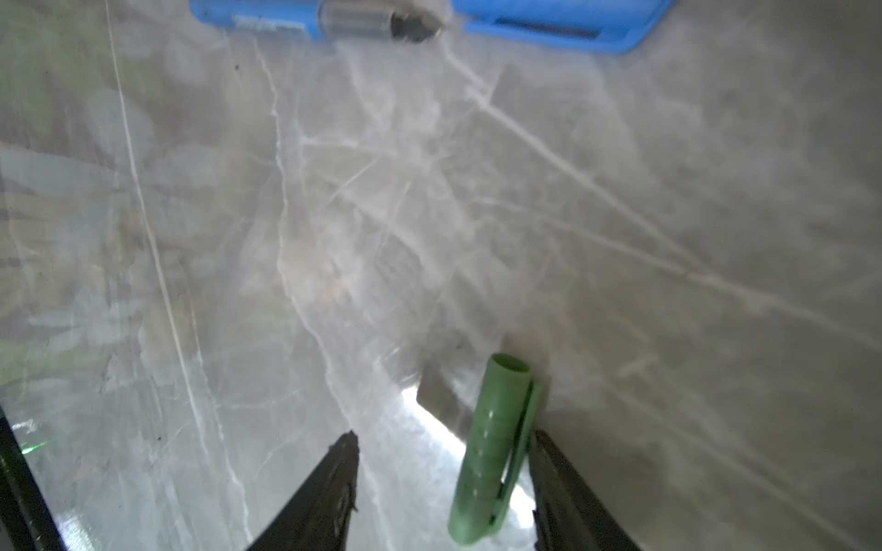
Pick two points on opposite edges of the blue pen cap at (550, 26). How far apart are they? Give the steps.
Actual size ≈ 5.0 cm
Opposite edges: (465, 26), (654, 26)
Size in the image = 654 − 465 = 189 px
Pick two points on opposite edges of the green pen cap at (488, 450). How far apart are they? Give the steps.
Actual size ≈ 1.8 cm
Opposite edges: (467, 445), (523, 459)
Size in the image = √((523 − 467)² + (459 − 445)²) = 58 px
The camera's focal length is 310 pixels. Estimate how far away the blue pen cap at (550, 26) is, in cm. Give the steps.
Distance = focal length × actual size ÷ size in the image = 310 × 5.0 ÷ 189 = 8.2 cm
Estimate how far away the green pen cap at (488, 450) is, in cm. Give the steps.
Distance = focal length × actual size ÷ size in the image = 310 × 1.8 ÷ 58 = 9.6 cm
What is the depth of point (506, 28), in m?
0.089
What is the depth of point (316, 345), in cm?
13.1
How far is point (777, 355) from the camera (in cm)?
7.5
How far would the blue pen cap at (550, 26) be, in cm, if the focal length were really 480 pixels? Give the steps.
Distance = focal length × actual size ÷ size in the image = 480 × 5.0 ÷ 189 = 12.7 cm
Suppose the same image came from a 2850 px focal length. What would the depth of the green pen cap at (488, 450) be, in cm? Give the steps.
Distance = focal length × actual size ÷ size in the image = 2850 × 1.8 ÷ 58 = 88.4 cm
